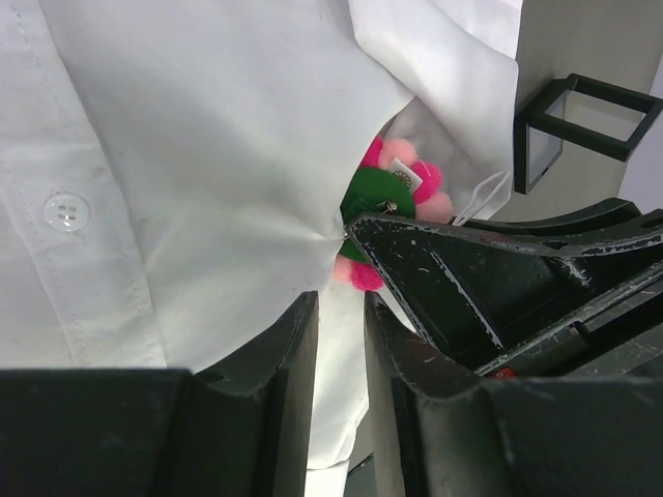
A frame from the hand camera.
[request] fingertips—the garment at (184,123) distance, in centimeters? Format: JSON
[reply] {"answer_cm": 8.0}
